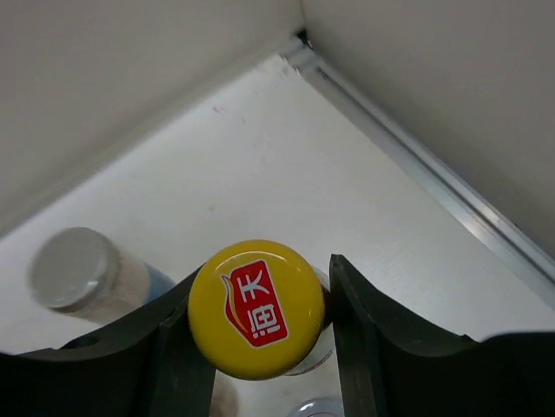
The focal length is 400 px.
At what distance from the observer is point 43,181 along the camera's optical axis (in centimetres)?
50.8

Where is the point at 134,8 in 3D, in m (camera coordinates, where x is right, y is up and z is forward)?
(-0.148, 0.208, 0.415)

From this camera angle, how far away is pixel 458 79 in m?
0.357

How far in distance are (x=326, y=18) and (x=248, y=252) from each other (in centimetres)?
46.6

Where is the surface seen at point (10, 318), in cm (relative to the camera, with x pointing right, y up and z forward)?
(-29.2, -12.0, 43.5)

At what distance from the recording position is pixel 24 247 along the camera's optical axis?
0.476 metres

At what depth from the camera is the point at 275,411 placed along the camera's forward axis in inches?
13.29

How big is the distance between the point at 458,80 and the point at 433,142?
4.02 inches

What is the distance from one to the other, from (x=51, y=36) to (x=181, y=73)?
150mm

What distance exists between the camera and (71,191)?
503 millimetres

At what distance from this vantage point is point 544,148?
1.043 ft

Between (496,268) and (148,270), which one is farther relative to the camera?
(496,268)

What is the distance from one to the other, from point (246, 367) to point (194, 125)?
17.90 inches

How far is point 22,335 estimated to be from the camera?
422 millimetres

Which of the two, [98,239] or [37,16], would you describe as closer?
[98,239]

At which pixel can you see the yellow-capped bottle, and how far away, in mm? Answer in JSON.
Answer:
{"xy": [257, 308], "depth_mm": 98}

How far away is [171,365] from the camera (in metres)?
0.083

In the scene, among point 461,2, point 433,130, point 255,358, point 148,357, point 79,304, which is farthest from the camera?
point 433,130
